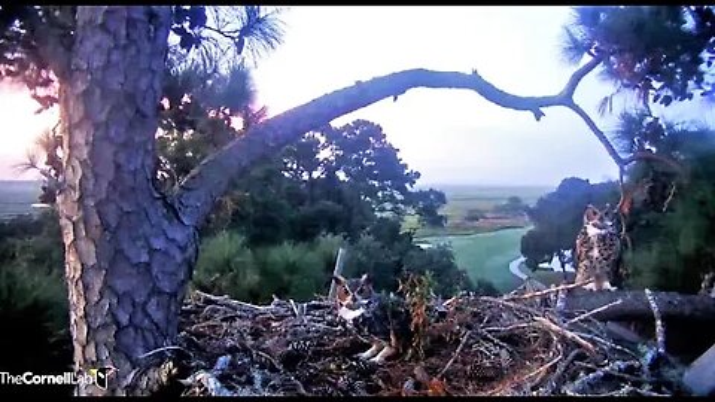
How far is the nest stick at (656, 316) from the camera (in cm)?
99.8
